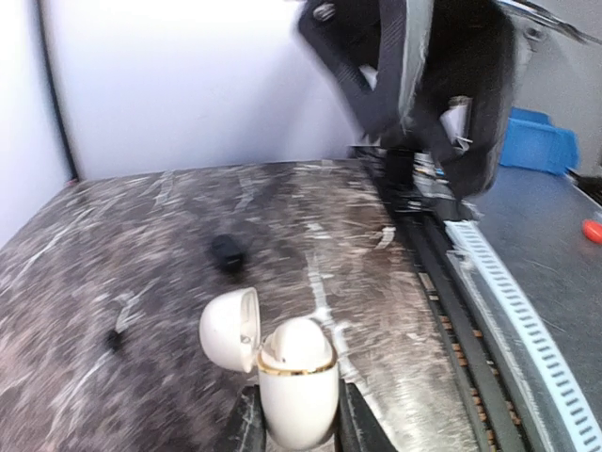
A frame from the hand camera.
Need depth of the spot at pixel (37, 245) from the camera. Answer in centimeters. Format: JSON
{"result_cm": 44.5}

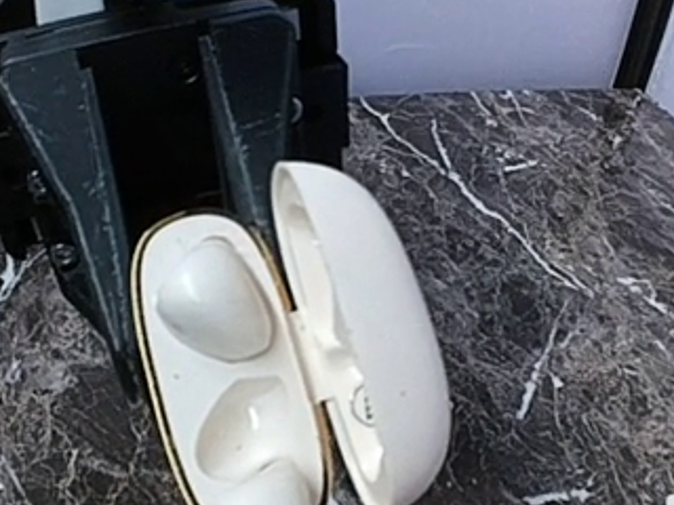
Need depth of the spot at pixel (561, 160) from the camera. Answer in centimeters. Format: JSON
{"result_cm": 61.9}

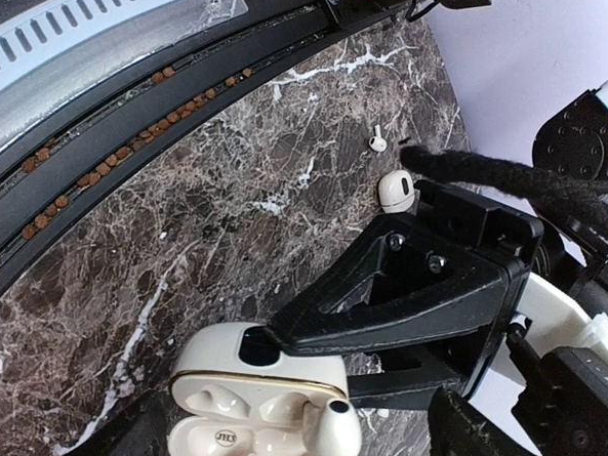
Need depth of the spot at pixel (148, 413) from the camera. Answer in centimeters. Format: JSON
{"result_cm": 8.1}

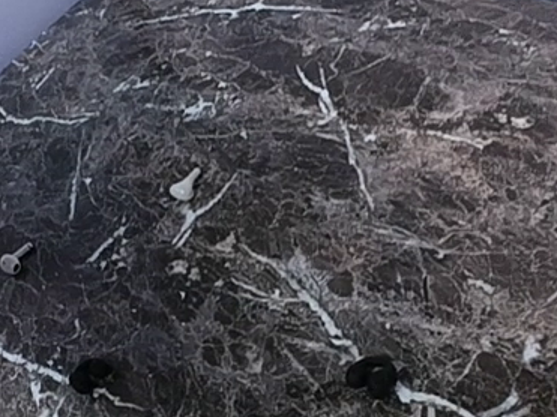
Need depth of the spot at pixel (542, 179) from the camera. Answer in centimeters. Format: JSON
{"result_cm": 29.9}

